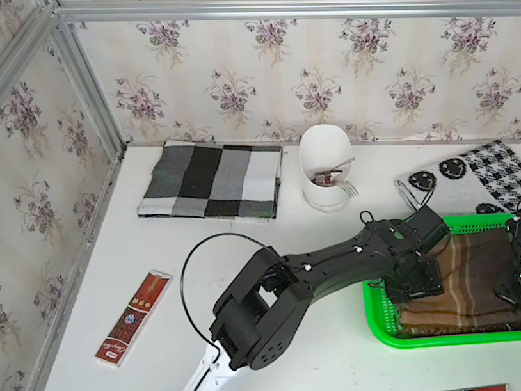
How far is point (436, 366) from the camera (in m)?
0.862
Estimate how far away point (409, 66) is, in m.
1.113
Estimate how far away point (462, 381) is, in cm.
84.6
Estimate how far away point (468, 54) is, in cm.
109.3
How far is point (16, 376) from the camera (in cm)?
86.1
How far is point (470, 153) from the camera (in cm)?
113.7
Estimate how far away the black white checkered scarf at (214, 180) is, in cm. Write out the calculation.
True size ≈ 30.7 cm
Edge pixels: (151, 180), (278, 180)
Size in the image = 278 − 151 = 127 px
Focal length ≈ 470 px
Distance from the camera = focal length × true size ÷ size in the image = 470 × 30.7 ÷ 127 = 113.6 cm
